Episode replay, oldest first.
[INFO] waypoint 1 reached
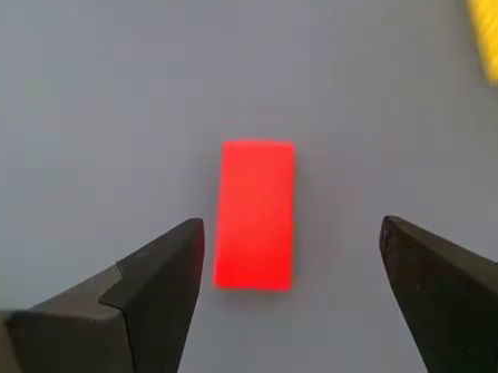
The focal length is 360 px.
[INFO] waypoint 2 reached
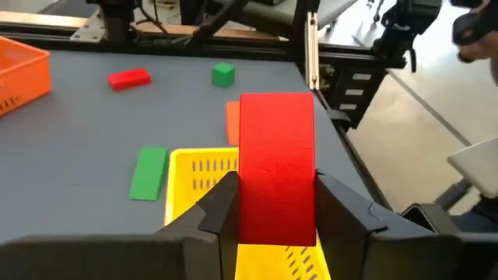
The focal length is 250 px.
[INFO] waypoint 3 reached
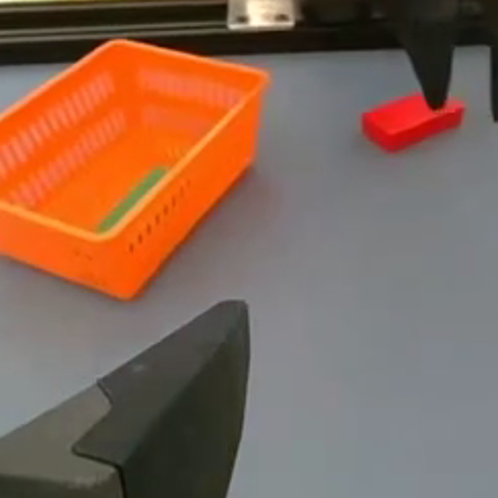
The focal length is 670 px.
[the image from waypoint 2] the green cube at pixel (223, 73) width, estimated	4.1 centimeters
